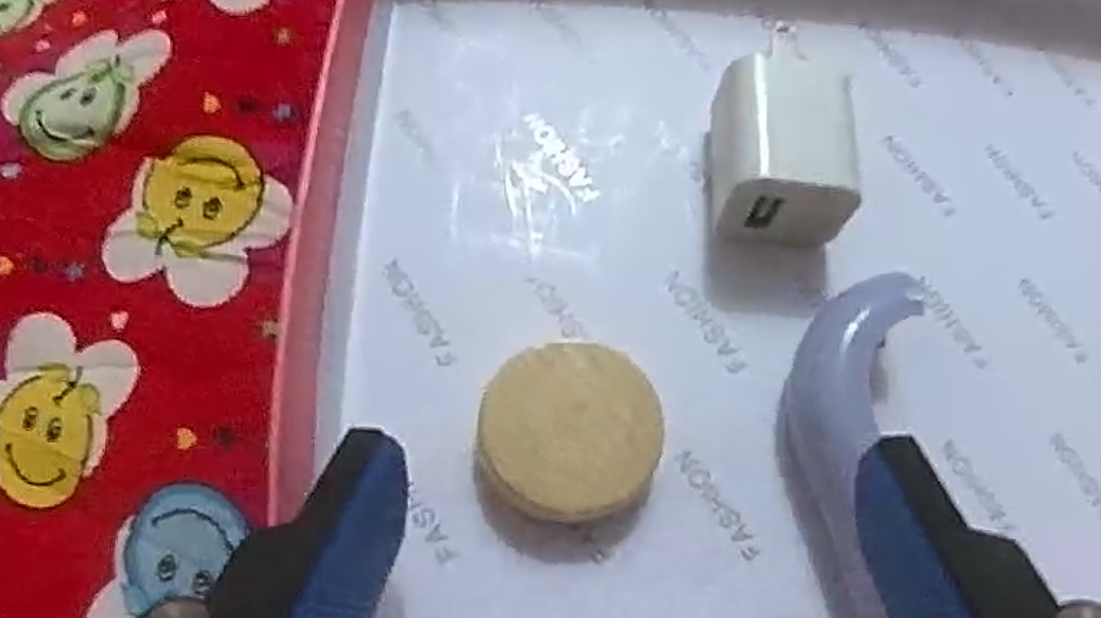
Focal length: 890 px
(1) Which way, left or right in the image, would the white charger plug seen at (783,159) be shoved if the wooden disc seen at (569,442) were pushed straight into it?
Solution: right
(2) If I crop a thin strip at a time from the left side, which of the lavender curved handle seen at (840,434) or the wooden disc seen at (569,442) stays in the picture longer?
Solution: the lavender curved handle
(3) Going by the picture, should the pink tray seen at (335,159) be shifted left or right to make it more off-centre?
Solution: left
